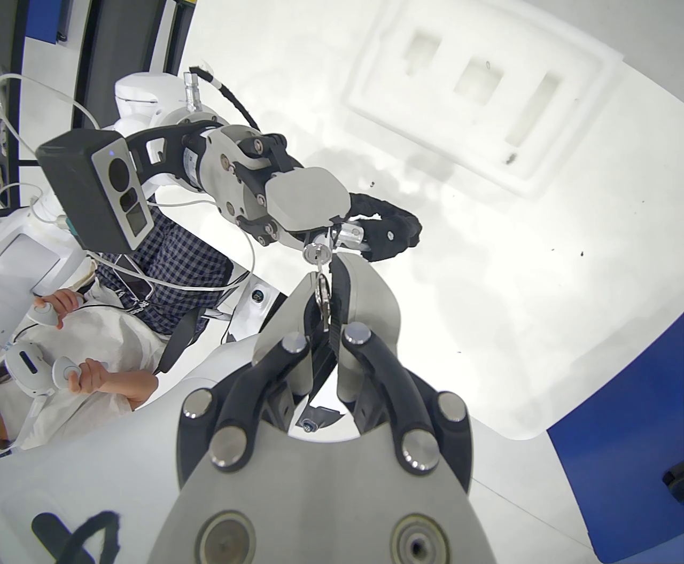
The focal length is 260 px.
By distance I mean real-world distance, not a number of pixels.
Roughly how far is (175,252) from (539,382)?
2.997 feet

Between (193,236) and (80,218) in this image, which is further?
(193,236)

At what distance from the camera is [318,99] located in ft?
1.436

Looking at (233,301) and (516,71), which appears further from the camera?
(233,301)

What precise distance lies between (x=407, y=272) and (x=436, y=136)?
0.226 metres

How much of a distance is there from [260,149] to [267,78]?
1.302ft

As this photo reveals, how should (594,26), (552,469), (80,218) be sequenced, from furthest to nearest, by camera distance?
(552,469) → (594,26) → (80,218)

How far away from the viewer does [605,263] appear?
365mm

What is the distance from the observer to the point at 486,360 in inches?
18.49

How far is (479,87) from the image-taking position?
0.338 metres

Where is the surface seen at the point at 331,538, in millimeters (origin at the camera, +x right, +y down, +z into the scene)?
(-1, 48, 43)

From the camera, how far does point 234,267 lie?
776mm

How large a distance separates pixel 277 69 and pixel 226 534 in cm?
58.4

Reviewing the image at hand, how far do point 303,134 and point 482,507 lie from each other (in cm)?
195.6

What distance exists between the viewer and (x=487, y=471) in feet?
4.043

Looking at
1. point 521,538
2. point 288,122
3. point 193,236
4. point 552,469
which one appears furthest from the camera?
point 521,538

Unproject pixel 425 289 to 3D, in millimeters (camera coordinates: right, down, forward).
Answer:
(160, 33, 472)

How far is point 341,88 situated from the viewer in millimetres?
421

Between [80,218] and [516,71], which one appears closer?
[80,218]

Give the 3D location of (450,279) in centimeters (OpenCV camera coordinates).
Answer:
(19.8, 1.5, 45.2)

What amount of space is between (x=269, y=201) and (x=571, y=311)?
1.629ft

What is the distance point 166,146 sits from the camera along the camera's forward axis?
8.32 inches

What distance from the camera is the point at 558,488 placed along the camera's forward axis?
3.665 ft
